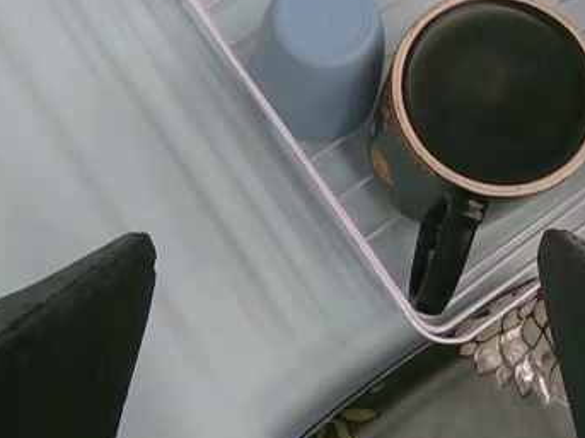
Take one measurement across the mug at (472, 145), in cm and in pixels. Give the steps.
Actual span ≈ 8.5 cm
Edge pixels: (391, 68), (526, 197)
Apparent span = sqrt((526 - 391)^2 + (197 - 68)^2) = 187 px
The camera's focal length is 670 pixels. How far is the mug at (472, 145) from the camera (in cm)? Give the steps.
Distance = focal length * actual span / apparent span = 670 * 8.5 / 187 = 30.5 cm
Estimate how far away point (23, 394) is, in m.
0.093
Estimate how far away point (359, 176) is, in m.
0.425
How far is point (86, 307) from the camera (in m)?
0.114
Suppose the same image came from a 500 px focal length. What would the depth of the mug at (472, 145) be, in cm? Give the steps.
Distance = focal length * actual span / apparent span = 500 * 8.5 / 187 = 22.7 cm
